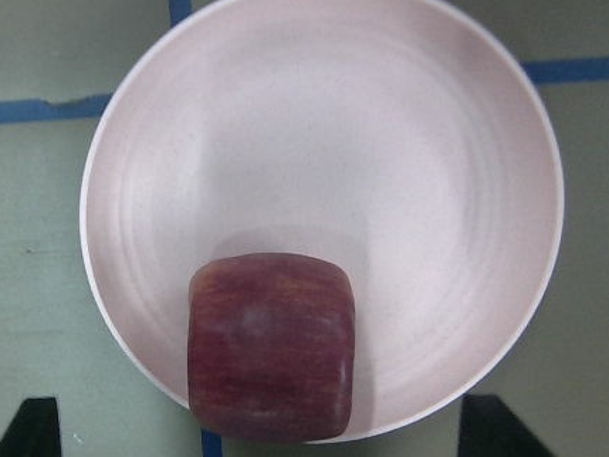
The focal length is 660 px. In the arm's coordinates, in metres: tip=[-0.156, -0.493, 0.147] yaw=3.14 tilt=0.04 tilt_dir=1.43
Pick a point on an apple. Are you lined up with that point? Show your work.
Apple: pixel (270, 354)
Where the gripper would land: (248, 306)
Error right in the picture ≈ 0.007 m
Error up in the picture ≈ -0.016 m
Picture right, in the arm's axes = (cos(yaw), sin(yaw)) = (cos(3.14), sin(3.14)) = (-1.000, 0.002)
Picture up, in the arm's axes = (-sin(yaw), cos(yaw)) = (-0.002, -1.000)
Move = error right × picture right + error up × picture up = 0.007 × (-1.000, 0.002) + (-0.016) × (-0.002, -1.000) = (-0.007, 0.016) m
New position = tip + move = (-0.156, -0.493) + (-0.007, 0.016) = (-0.163, -0.477) m
Distance to move = √((-0.007)² + 0.016²) = 0.017 m
Lined up (within 0.02 m)? 0.017 < 0.02, so yes
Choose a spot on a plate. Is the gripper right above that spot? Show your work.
Plate: pixel (338, 119)
Where the gripper would land: (248, 306)
Error right in the picture ≈ 0.041 m
Error up in the picture ≈ 0.061 m
Picture right, in the arm's axes = (cos(yaw), sin(yaw)) = (cos(3.14), sin(3.14)) = (-1.000, 0.002)
Picture up, in the arm's axes = (-sin(yaw), cos(yaw)) = (-0.002, -1.000)
Move = error right × picture right + error up × picture up = 0.041 × (-1.000, 0.002) + 0.061 × (-0.002, -1.000) = (-0.041, -0.061) m
New position = tip + move = (-0.156, -0.493) + (-0.041, -0.061) = (-0.197, -0.554) m
Distance to move = √((-0.041)² + (-0.061)²) = 0.073 m
Lined up (within 0.02 m)? 0.073 ≥ 0.02, so no
